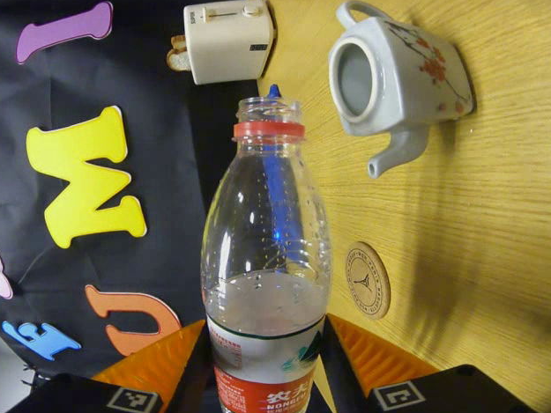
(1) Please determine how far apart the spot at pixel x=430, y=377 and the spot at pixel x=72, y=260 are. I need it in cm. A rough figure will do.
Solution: 82 centimeters.
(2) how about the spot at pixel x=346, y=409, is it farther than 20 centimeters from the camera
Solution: No.
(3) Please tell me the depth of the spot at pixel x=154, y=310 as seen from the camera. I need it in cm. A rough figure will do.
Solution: 68 centimeters.
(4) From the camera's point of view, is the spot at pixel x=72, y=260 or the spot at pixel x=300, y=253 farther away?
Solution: The spot at pixel x=72, y=260.
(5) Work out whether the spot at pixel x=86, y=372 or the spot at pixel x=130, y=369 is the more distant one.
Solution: The spot at pixel x=86, y=372.
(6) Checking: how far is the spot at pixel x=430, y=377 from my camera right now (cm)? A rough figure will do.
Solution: 7 centimeters.
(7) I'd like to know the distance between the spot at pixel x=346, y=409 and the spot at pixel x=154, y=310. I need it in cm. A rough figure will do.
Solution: 75 centimeters.
